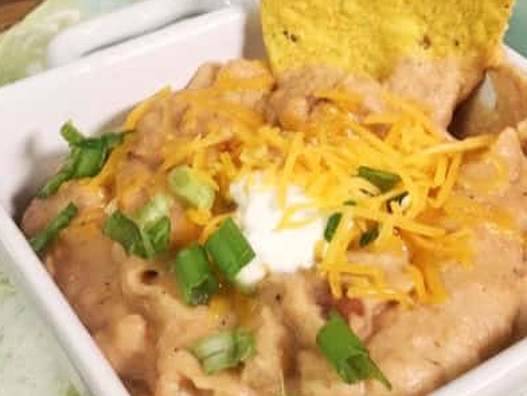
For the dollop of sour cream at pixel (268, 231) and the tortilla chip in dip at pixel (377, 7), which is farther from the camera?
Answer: the tortilla chip in dip
